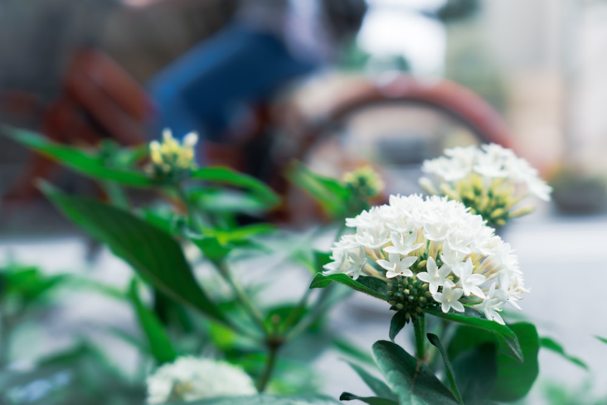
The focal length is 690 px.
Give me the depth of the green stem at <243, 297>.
The green stem at <243, 297> sits 33.3cm from the camera.
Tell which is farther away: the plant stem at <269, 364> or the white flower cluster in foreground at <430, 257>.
Checking the plant stem at <269, 364> against the white flower cluster in foreground at <430, 257>, the farther from the camera turns out to be the plant stem.
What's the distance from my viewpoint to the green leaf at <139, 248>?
The green leaf at <139, 248> appears at a camera distance of 30.4cm.
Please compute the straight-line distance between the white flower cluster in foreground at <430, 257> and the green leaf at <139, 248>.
The distance from the white flower cluster in foreground at <430, 257> to the green leaf at <139, 248> is 13.9cm.
